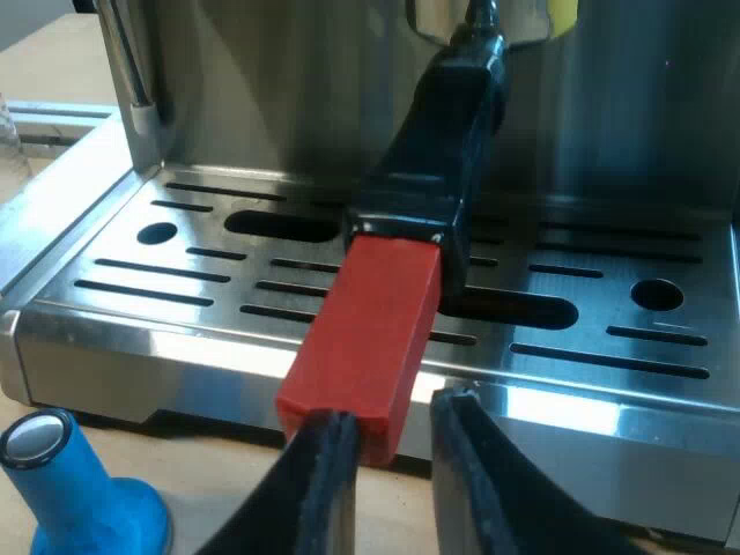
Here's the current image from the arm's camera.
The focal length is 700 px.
Give me the depth of the tamper located at <69, 491>. Answer in a sentence.
It's about 23.0 cm away.
Quick one: depth of the plain red block located at <364, 337>? Answer in a sentence.
The plain red block located at <364, 337> sits about 12.7 cm away.
The tamper located at <69, 491> from the handle located at <434, 139>, distance? Tell me briefly.
Roughly 16.4 cm.
In three-dimensional space, how far apart are the plain red block located at <364, 337> and the point at <175, 231>? Answer in a sentence.
It comes to 23.0 cm.
